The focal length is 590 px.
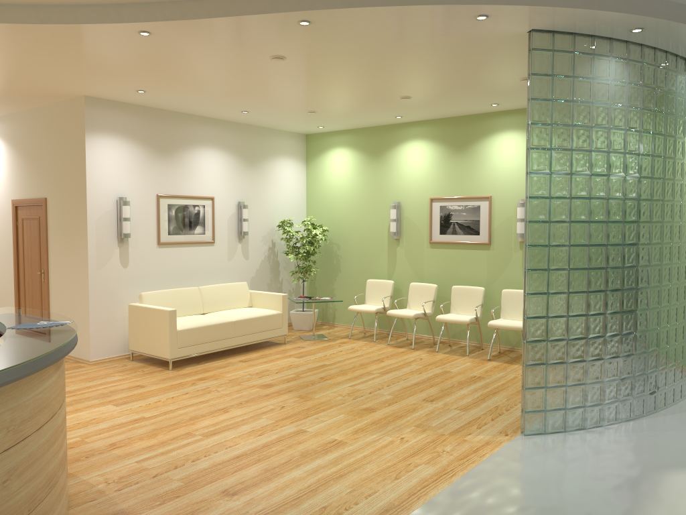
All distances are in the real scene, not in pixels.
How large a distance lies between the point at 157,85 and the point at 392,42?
9.90 feet

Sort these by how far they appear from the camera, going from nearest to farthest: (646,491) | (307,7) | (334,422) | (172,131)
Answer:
(646,491) < (307,7) < (334,422) < (172,131)

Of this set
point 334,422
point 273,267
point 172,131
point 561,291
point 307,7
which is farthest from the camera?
point 273,267

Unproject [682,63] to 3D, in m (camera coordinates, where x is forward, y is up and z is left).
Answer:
(5.63, 1.84, -3.22)

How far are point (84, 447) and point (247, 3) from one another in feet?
12.1

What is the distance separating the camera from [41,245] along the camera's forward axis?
8.18m

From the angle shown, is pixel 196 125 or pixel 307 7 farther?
pixel 196 125

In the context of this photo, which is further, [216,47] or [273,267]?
[273,267]

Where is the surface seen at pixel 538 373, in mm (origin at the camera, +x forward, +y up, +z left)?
(5005, -973, -1651)

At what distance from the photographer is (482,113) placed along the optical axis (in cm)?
846

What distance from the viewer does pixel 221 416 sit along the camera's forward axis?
551 cm

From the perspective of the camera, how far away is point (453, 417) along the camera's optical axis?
5.48 metres

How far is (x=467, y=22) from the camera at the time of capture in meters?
4.63

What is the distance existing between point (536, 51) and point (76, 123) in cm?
557

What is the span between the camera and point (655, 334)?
5557mm

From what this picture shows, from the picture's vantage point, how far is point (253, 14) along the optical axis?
4473mm

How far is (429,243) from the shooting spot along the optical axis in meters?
9.07

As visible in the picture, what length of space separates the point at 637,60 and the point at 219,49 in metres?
3.70

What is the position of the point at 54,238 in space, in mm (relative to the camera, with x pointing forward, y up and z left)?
(7931, 255, 3850)

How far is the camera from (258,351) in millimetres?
8308

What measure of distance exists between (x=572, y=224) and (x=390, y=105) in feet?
12.0

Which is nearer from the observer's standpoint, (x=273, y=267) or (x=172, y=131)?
(x=172, y=131)

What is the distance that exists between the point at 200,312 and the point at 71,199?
224 cm
